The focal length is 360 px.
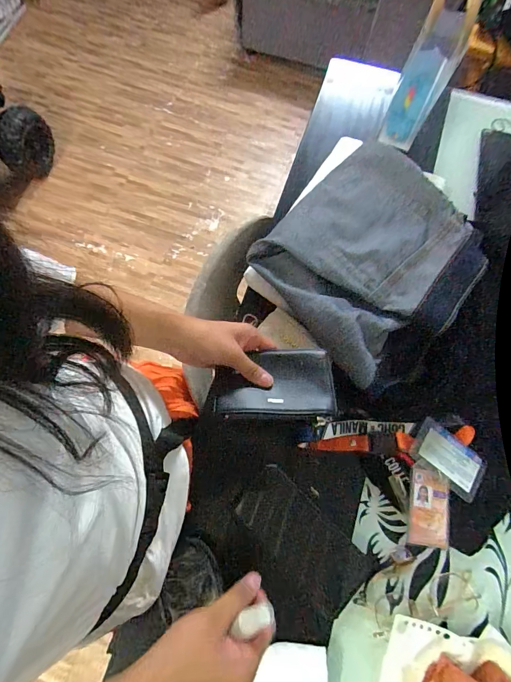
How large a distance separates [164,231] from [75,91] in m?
0.874

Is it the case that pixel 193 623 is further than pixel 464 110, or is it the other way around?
pixel 464 110

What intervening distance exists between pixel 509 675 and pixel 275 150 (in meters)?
1.680

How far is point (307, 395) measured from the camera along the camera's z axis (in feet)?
1.252

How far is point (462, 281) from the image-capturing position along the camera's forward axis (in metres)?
0.460

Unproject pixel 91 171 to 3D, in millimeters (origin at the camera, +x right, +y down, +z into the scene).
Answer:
(-698, -719, 1521)

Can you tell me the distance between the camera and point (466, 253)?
18.43 inches

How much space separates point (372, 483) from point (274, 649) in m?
0.218

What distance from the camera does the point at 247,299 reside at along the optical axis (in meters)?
0.588

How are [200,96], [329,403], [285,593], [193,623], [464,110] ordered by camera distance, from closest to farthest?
[193,623] → [329,403] → [285,593] → [464,110] → [200,96]

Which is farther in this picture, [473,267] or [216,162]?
[216,162]

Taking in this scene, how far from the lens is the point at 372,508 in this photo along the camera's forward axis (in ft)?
1.510

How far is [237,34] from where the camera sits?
171.1cm

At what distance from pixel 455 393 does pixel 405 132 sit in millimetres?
443

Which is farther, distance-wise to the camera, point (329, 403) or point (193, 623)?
point (329, 403)

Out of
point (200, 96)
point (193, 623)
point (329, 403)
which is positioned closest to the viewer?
point (193, 623)

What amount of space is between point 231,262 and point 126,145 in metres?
1.333

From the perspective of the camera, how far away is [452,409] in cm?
47.2

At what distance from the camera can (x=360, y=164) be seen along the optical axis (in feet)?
1.739

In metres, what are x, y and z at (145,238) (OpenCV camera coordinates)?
(-0.433, -0.403, 1.414)

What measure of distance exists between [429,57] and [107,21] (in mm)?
2039

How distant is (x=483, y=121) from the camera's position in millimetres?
648

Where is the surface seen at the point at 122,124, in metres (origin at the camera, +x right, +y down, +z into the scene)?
(-0.592, -0.964, 1.591)
